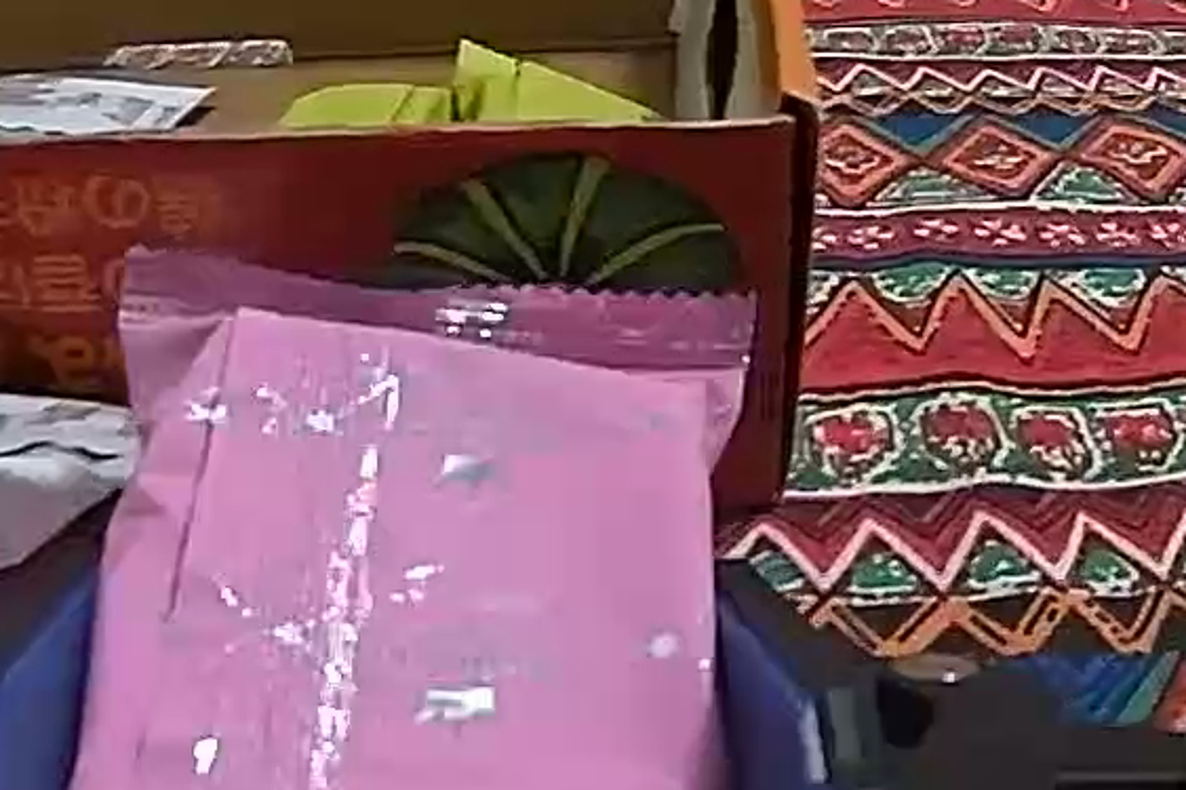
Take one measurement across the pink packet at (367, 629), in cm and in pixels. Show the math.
Physical size ≈ 5.0 cm
Opposite edges: (100, 609), (713, 657)
Size in the image = √((713 - 100)² + (657 - 609)²) = 615 px
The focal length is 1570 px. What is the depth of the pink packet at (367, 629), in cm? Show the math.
Depth = focal length × physical size / size in the image = 1570 × 5.0 / 615 = 12.8 cm
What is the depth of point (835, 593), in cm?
23.3
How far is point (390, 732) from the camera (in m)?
0.116
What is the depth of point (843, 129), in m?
0.390
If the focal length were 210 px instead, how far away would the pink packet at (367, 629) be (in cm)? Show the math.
Depth = focal length × physical size / size in the image = 210 × 5.0 / 615 = 1.7 cm
